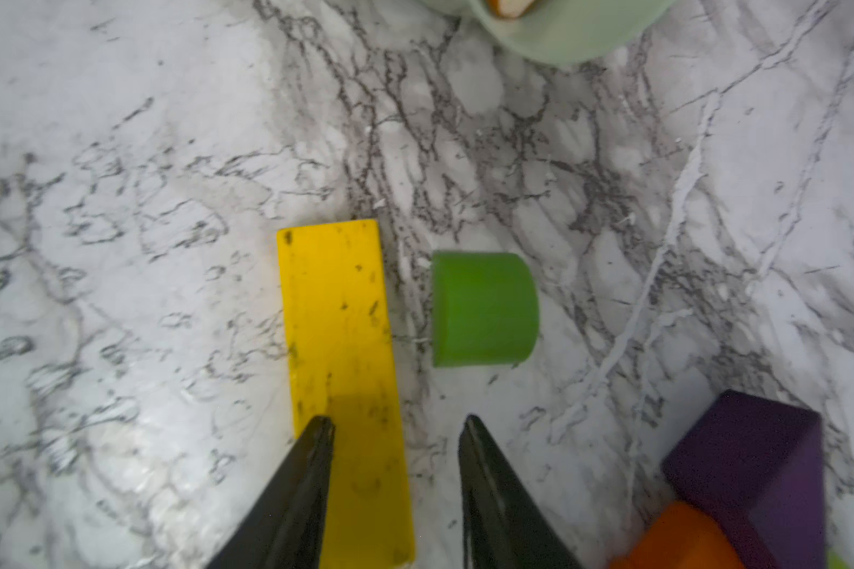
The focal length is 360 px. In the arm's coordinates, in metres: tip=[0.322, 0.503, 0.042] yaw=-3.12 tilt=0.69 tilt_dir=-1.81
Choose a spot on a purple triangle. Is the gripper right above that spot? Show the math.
Purple triangle: pixel (752, 454)
Spot straight below the gripper: (394, 434)
Error right in the image ≈ 0.116 m
Error up in the image ≈ -0.010 m
Image right, in the arm's axes = (cos(yaw), sin(yaw)) = (cos(-3.12), sin(-3.12)) = (-1.000, -0.022)
Image up, in the arm's axes = (-sin(yaw), cos(yaw)) = (0.022, -1.000)
Move = error right × image right + error up × image up = 0.116 × (-1.000, -0.022) + (-0.010) × (0.022, -1.000) = (-0.116, 0.007) m
Target = tip + move = (0.322, 0.503) + (-0.116, 0.007) = (0.206, 0.510) m
Length of the move = √((-0.116)² + 0.007²) = 0.116 m
Lined up (within 0.02 m)? 0.116 ≥ 0.02, so no
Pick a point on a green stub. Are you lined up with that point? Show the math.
Green stub: pixel (484, 308)
Spot straight below the gripper: (394, 434)
Error right in the image ≈ 0.026 m
Error up in the image ≈ 0.032 m
Image right, in the arm's axes = (cos(yaw), sin(yaw)) = (cos(-3.12), sin(-3.12)) = (-1.000, -0.022)
Image up, in the arm's axes = (-sin(yaw), cos(yaw)) = (0.022, -1.000)
Move = error right × image right + error up × image up = 0.026 × (-1.000, -0.022) + 0.032 × (0.022, -1.000) = (-0.025, -0.033) m
Target = tip + move = (0.322, 0.503) + (-0.025, -0.033) = (0.297, 0.470) m
Length of the move = √((-0.025)² + (-0.033)²) = 0.041 m
Lined up (within 0.02 m)? 0.041 ≥ 0.02, so no
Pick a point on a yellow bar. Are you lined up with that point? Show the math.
Yellow bar: pixel (341, 348)
Spot straight below the gripper: (394, 434)
Error right in the image ≈ -0.017 m
Error up in the image ≈ 0.021 m
Image right, in the arm's axes = (cos(yaw), sin(yaw)) = (cos(-3.12), sin(-3.12)) = (-1.000, -0.022)
Image up, in the arm's axes = (-sin(yaw), cos(yaw)) = (0.022, -1.000)
Move = error right × image right + error up × image up = -0.017 × (-1.000, -0.022) + 0.021 × (0.022, -1.000) = (0.017, -0.021) m
Target = tip + move = (0.322, 0.503) + (0.017, -0.021) = (0.339, 0.482) m
Length of the move = √(0.017² + (-0.021)²) = 0.027 m
Lined up (within 0.02 m)? 0.027 ≥ 0.02, so no
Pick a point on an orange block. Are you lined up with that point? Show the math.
Orange block: pixel (679, 537)
Spot straight below the gripper: (394, 434)
Error right in the image ≈ 0.096 m
Error up in the image ≈ -0.036 m
Image right, in the arm's axes = (cos(yaw), sin(yaw)) = (cos(-3.12), sin(-3.12)) = (-1.000, -0.022)
Image up, in the arm's axes = (-sin(yaw), cos(yaw)) = (0.022, -1.000)
Move = error right × image right + error up × image up = 0.096 × (-1.000, -0.022) + (-0.036) × (0.022, -1.000) = (-0.097, 0.034) m
Target = tip + move = (0.322, 0.503) + (-0.097, 0.034) = (0.225, 0.537) m
Length of the move = √((-0.097)² + 0.034²) = 0.103 m
Lined up (within 0.02 m)? 0.103 ≥ 0.02, so no
